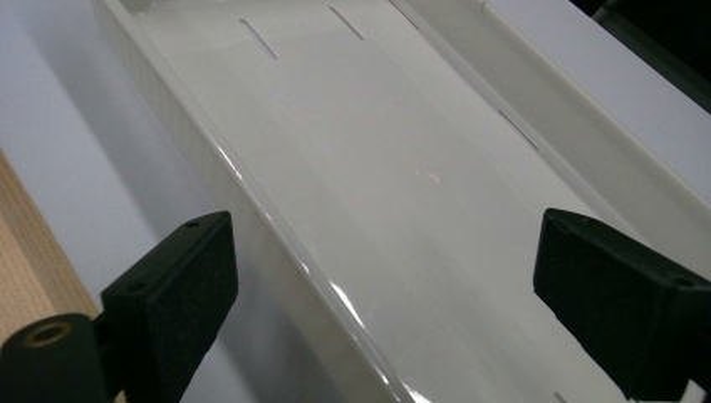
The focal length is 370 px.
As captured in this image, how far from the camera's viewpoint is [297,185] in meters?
0.161

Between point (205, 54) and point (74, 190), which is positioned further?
point (205, 54)

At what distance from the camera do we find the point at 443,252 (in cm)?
17.0

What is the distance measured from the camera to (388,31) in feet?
0.810

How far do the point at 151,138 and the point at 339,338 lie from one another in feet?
0.365

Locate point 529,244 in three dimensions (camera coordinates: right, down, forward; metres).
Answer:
(0.092, 0.023, 0.192)

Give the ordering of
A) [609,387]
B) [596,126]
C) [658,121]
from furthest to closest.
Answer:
[658,121], [596,126], [609,387]

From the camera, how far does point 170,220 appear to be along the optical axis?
0.442 feet

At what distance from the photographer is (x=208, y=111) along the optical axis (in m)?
0.163

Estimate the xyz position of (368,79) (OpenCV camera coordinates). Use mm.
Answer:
(8, -71, 214)

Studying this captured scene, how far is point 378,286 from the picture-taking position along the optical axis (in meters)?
0.150

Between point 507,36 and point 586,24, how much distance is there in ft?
0.653

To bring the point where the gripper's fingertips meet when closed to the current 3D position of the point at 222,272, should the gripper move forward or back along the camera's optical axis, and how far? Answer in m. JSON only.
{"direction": "back", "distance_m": 0.026}

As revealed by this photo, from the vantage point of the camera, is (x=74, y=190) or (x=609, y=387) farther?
(x=609, y=387)

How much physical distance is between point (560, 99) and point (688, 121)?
202 mm

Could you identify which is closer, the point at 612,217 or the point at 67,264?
the point at 67,264

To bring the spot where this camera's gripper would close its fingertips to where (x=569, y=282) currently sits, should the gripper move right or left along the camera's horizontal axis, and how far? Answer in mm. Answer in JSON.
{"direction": "right", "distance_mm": 40}

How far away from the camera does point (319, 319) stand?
0.352 ft

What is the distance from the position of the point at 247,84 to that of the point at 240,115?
0.81 inches

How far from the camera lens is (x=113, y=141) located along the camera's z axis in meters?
0.142

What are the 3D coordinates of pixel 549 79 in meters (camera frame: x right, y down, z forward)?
(0.117, -0.073, 0.218)

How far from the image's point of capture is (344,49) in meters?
0.220

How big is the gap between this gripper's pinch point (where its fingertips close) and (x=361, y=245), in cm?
4.6

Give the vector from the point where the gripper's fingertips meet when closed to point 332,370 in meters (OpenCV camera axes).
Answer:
(-0.016, 0.047, 0.004)

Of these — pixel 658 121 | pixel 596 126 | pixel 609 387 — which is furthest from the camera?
pixel 658 121

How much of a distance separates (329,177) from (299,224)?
29mm

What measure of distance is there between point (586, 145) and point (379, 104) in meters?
0.127
